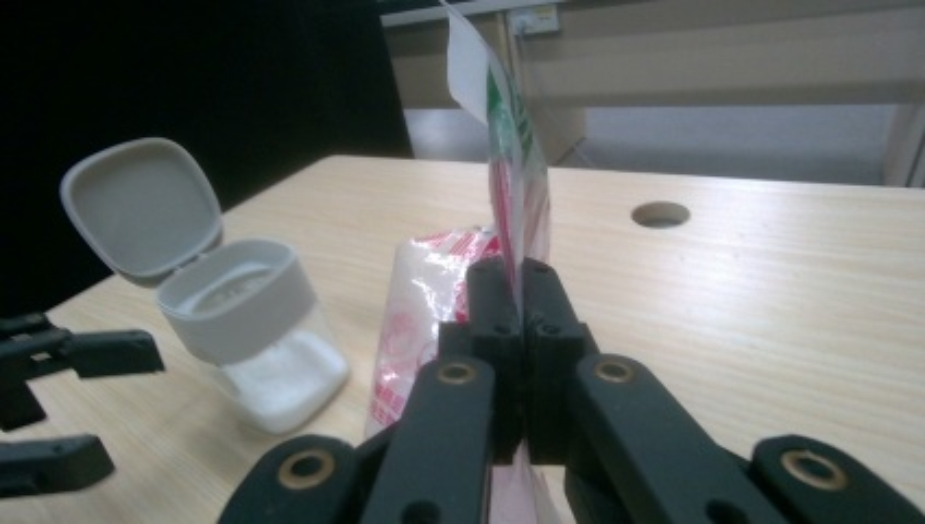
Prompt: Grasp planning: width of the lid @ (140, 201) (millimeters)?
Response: Approximately 77 millimeters.

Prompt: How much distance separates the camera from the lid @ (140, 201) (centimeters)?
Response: Approximately 28 centimeters.

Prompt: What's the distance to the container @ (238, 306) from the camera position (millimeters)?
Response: Approximately 250 millimeters.

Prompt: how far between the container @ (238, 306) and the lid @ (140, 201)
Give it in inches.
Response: Approximately 4 inches.

